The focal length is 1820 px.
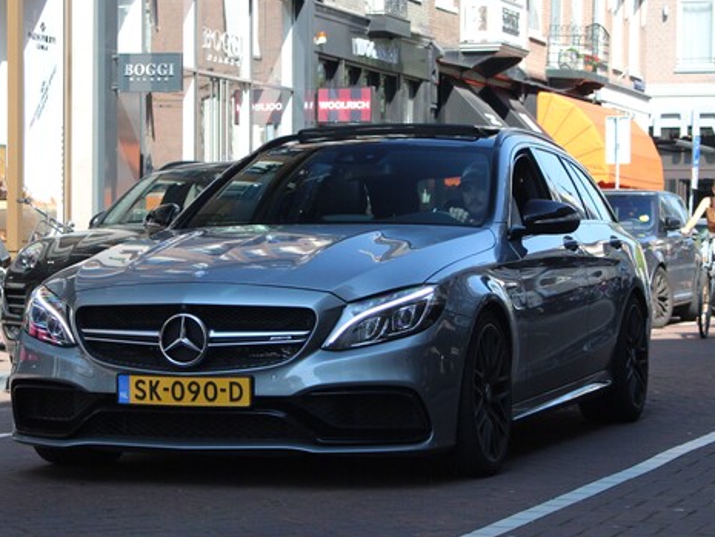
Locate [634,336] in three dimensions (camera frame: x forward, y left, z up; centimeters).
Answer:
(1095, -166, -41)

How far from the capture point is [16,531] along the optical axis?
677 centimetres

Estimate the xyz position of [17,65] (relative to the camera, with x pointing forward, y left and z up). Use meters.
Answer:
(22.42, 4.19, 2.50)

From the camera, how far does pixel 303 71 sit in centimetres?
3113

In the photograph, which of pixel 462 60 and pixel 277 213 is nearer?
pixel 277 213

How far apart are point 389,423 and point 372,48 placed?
2657 centimetres

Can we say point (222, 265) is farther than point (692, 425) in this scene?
No

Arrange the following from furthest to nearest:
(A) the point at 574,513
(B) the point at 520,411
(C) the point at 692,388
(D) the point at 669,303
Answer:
(D) the point at 669,303, (C) the point at 692,388, (B) the point at 520,411, (A) the point at 574,513

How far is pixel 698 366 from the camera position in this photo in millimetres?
15701

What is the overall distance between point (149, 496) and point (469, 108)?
30.4 m

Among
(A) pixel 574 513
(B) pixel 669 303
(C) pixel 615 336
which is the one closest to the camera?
(A) pixel 574 513

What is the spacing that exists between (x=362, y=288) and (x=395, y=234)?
83cm

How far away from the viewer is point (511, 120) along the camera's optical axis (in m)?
40.5

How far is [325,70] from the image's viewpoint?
3226cm

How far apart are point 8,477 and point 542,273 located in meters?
2.80

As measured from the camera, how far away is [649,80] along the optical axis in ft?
212

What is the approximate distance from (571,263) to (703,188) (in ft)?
181

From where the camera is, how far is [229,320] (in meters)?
7.53

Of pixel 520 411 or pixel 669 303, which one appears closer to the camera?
pixel 520 411

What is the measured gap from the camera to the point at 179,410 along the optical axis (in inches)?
296

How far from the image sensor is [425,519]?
7.10 meters

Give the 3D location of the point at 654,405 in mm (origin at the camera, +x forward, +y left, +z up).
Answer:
(12055, -1957, -903)

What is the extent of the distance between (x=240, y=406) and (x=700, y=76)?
58.3m
